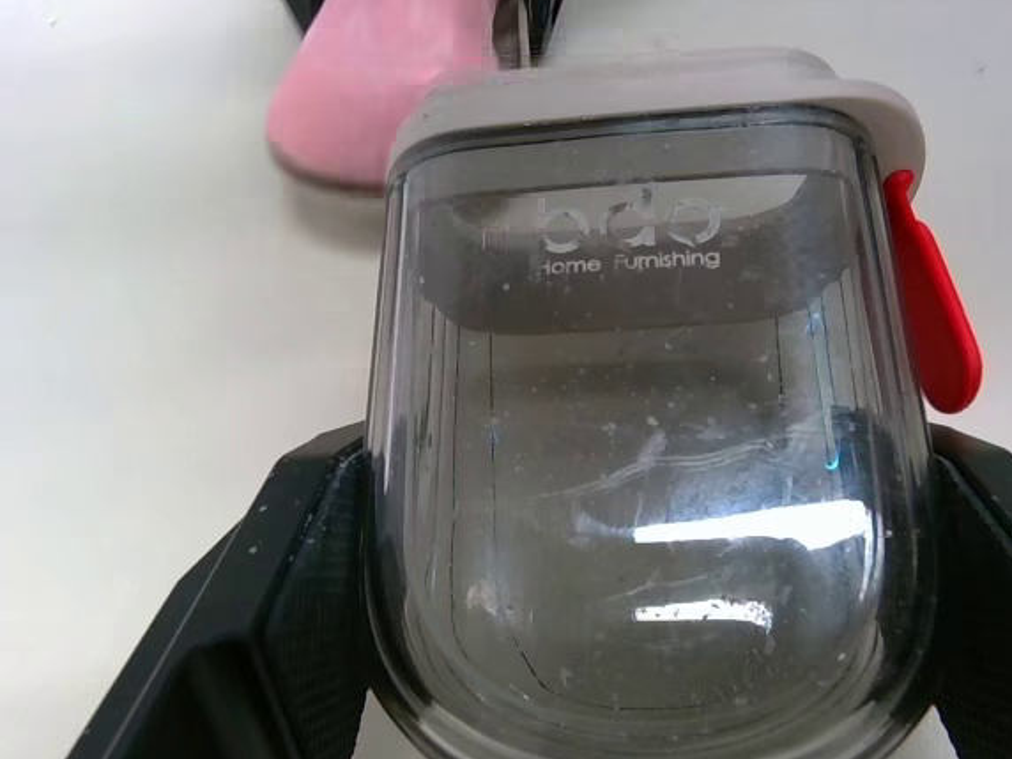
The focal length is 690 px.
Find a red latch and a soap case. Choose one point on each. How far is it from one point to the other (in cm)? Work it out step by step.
Red latch: at (933, 317), depth ≈ 9.2 cm
Soap case: at (648, 503), depth ≈ 7.8 cm
Gap in the image plane ≈ 4.6 cm
Depth gap = 9.2 - 7.8 = 1.4 cm
Straight-line distance = sqrt(gap in the image plane^2 + depth gap^2) = sqrt(4.6^2 + 1.4^2) = 4.8 cm
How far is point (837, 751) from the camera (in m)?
0.07
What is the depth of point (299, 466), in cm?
7.8
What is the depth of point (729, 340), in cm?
8.3
